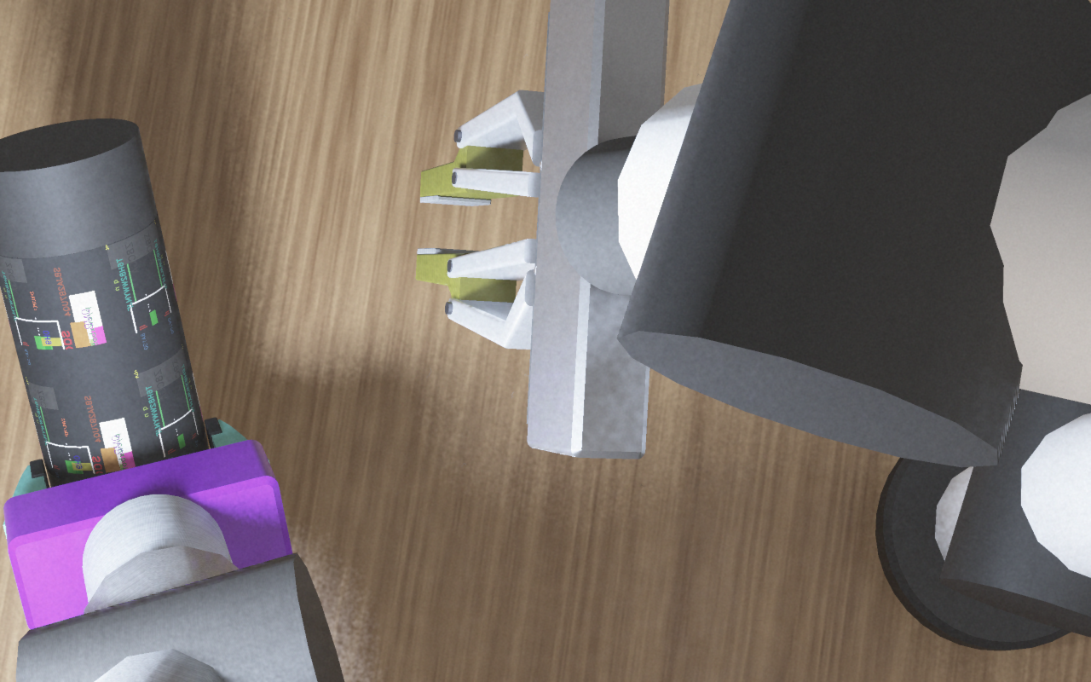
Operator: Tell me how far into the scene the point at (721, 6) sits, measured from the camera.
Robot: about 117.5 centimeters
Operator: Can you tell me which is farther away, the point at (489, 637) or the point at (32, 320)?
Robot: the point at (489, 637)
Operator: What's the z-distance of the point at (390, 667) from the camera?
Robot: about 111.8 centimeters
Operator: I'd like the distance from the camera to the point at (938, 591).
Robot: about 108.7 centimeters
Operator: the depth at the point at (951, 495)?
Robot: about 105.9 centimeters
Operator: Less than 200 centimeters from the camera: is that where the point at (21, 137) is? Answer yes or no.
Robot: yes
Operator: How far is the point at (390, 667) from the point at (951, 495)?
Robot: about 30.6 centimeters
